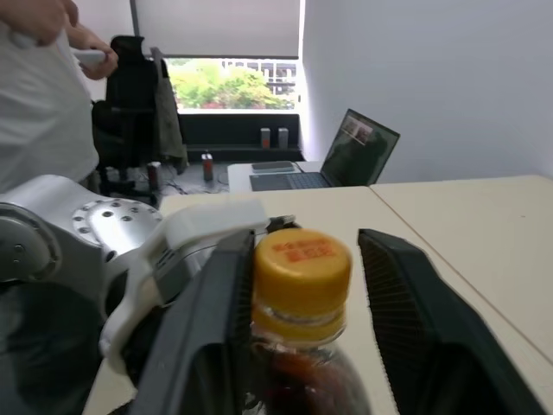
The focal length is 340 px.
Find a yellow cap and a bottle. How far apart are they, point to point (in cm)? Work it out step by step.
Yellow cap: pixel (302, 265), depth ≈ 8.2 cm
Bottle: pixel (304, 354), depth ≈ 8.8 cm
Gap across the image ≈ 2.4 cm
Depth gap = 8.8 - 8.2 = 0.6 cm
Total distance = √(gap across the image² + depth gap²) = √(2.4² + 0.6²) = 2.5 cm
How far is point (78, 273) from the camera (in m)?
0.217
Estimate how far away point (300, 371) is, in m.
0.091
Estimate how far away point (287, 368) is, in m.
0.091
